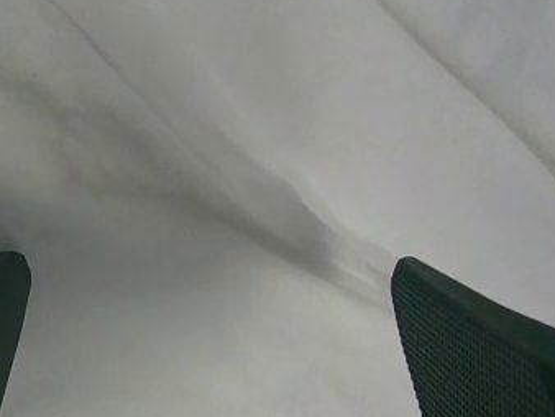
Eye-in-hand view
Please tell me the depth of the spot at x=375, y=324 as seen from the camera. About 21.9 centimetres from the camera.
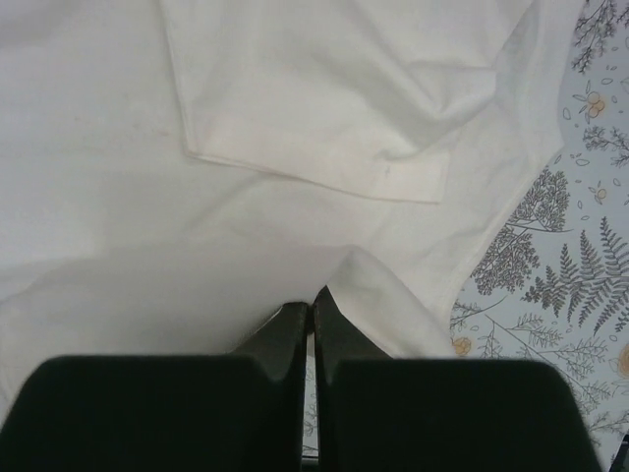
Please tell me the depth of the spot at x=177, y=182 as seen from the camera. About 24.2 centimetres from the camera.
